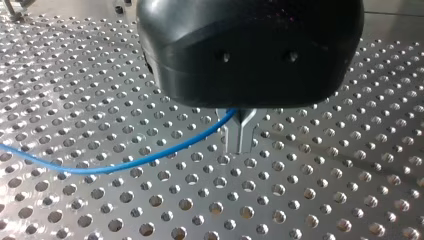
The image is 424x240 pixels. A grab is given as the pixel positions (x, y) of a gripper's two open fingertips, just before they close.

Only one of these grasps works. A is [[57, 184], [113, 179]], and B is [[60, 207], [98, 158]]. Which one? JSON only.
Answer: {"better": "B", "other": "slips"}

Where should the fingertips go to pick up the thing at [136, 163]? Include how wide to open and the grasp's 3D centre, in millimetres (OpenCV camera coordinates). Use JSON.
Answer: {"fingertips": [[75, 204], [104, 162]], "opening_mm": 31, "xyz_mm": [-74, 33, 183]}

